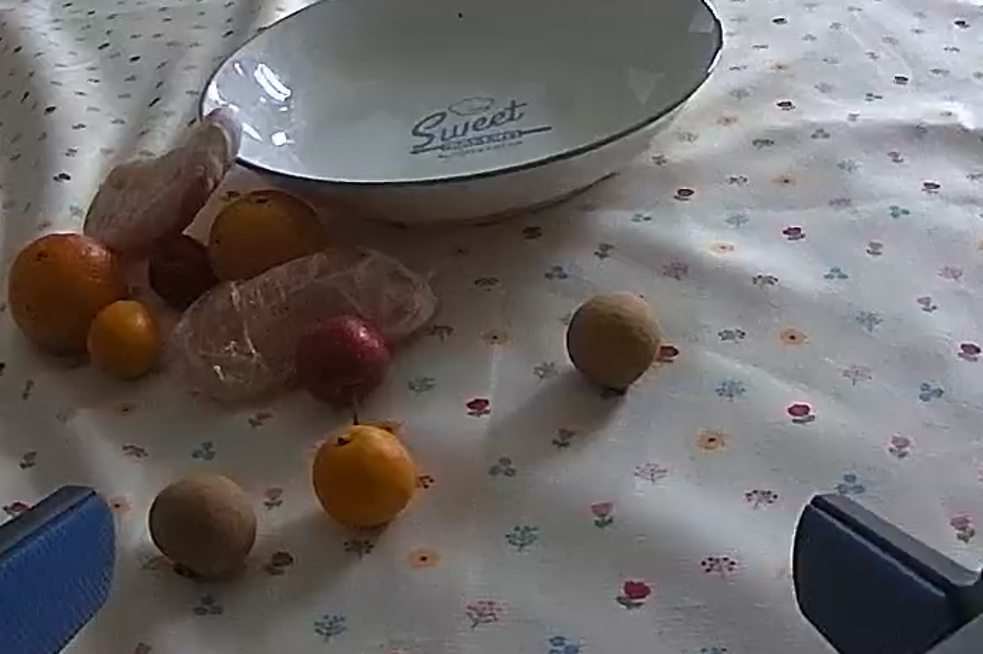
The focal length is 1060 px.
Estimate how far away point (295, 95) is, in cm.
44.7
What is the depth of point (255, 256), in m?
0.337
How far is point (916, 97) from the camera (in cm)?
39.6
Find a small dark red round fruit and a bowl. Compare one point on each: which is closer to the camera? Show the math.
Small dark red round fruit: pixel (343, 356), depth ≈ 29.3 cm
Bowl: pixel (454, 91), depth ≈ 45.1 cm
Depths: 29.3 < 45.1
Closer: small dark red round fruit
